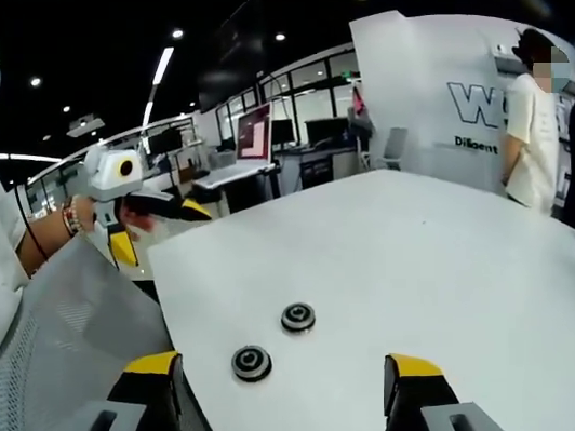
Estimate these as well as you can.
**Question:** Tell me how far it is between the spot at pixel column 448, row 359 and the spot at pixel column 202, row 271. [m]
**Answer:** 0.436 metres

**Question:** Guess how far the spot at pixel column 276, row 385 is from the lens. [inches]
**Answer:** 7.5 inches

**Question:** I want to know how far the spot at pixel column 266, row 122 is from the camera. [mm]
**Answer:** 790 millimetres

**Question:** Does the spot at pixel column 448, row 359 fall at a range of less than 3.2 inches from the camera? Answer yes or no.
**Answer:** No

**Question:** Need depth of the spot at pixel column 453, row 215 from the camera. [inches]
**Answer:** 21.2 inches

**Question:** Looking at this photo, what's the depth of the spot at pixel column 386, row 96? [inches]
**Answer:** 81.8 inches

